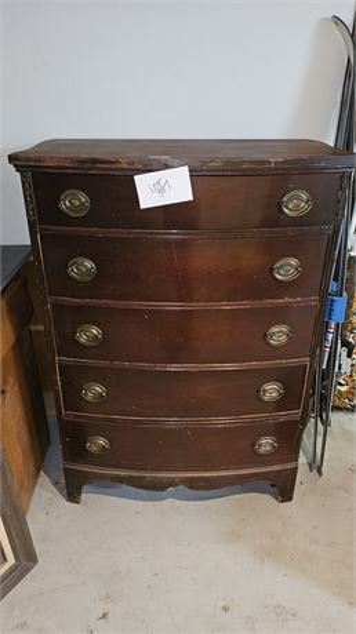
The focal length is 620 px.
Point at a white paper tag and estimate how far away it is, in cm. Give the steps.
Location: (163, 188)
Opposite edges: (137, 192), (189, 182)
Apparent span = sqrt((189 - 137)^2 + (192 - 182)^2) = 53 px
Physical span ≈ 12.7 cm
Depth = focal length * physical span / apparent span = 620 * 12.7 / 53 = 148.6 cm
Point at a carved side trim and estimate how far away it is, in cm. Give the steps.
Location: (28, 195)
Opposite edges: (25, 172), (32, 221)
Apparent span = sqrt((32 - 25)^2 + (221 - 172)^2) = 49 px
Physical span ≈ 12.0 cm
Depth = focal length * physical span / apparent span = 620 * 12.0 / 49 = 151.8 cm
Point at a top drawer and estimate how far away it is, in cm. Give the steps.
Location: (192, 214)
Opposite edges: (37, 203), (333, 203)
Apparent span = 333 - 37 = 296 px
Physical span ≈ 72.4 cm
Depth = focal length * physical span / apparent span = 620 * 72.4 / 296 = 151.6 cm
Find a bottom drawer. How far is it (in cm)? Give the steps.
Location: (182, 445)
Opposite edges: (64, 448), (298, 443)
Apparent span = sqrt((298 - 64)^2 + (448 - 443)^2) = 234 px
Physical span ≈ 72.1 cm
Depth = focal length * physical span / apparent span = 620 * 72.1 / 234 = 191.0 cm
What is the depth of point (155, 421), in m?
1.832
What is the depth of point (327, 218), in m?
1.556
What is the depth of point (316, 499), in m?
2.083
